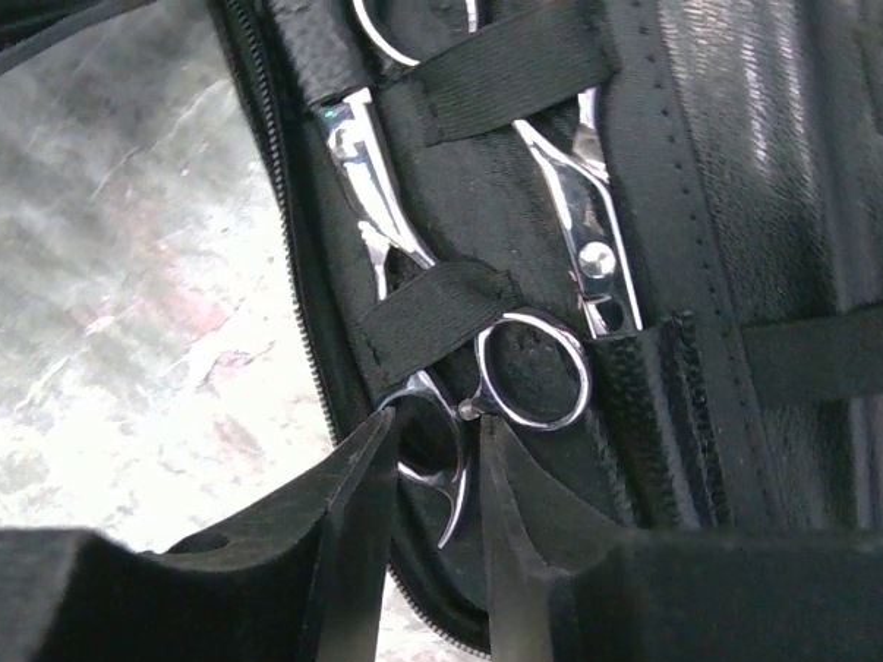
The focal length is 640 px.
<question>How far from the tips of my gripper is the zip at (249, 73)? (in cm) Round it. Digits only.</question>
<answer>9</answer>
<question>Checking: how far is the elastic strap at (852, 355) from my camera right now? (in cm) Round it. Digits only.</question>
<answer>13</answer>
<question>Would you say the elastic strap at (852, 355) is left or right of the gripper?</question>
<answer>right</answer>
